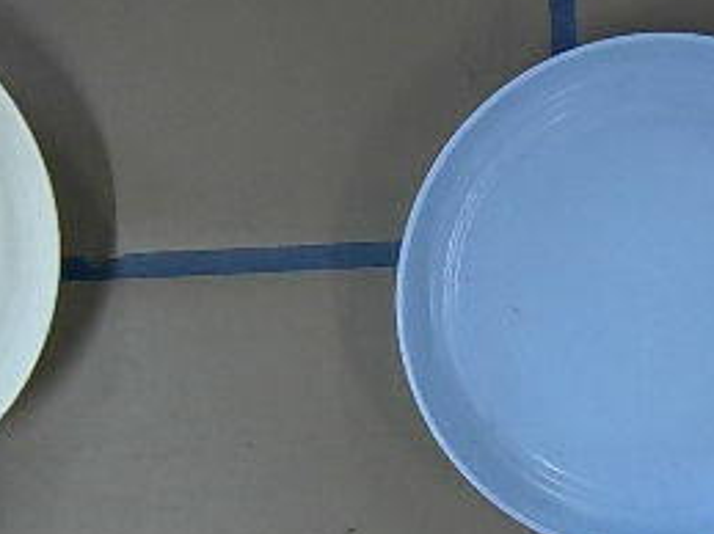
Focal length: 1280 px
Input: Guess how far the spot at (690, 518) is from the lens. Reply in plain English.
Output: The spot at (690, 518) sits about 489 mm away.
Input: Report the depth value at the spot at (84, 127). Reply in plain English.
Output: Around 514 mm.
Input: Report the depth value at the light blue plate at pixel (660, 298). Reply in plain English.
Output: The depth is 491 mm.
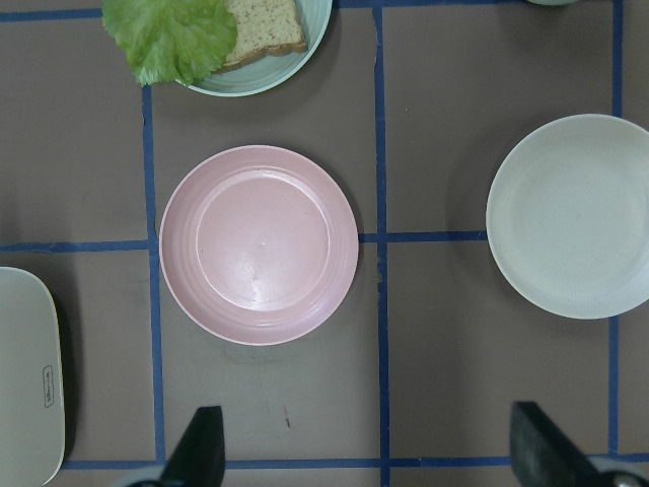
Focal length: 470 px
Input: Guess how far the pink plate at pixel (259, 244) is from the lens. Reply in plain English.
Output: The pink plate at pixel (259, 244) sits about 497 mm away.
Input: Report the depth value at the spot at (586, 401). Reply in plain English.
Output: Around 498 mm.
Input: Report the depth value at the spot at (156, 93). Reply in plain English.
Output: The depth is 494 mm.
